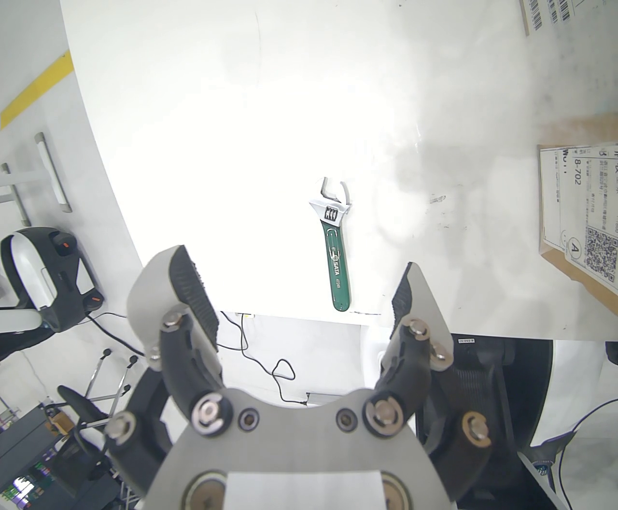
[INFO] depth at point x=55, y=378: 248 centimetres
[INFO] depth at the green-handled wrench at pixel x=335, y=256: 25 centimetres
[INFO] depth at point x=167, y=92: 25 centimetres
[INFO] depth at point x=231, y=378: 146 centimetres
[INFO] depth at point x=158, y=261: 11 centimetres
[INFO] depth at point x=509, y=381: 60 centimetres
